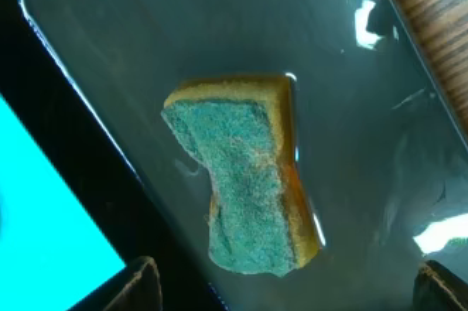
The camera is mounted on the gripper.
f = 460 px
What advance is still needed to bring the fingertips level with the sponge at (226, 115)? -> 10.7 cm
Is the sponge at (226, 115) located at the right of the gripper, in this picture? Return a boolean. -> false
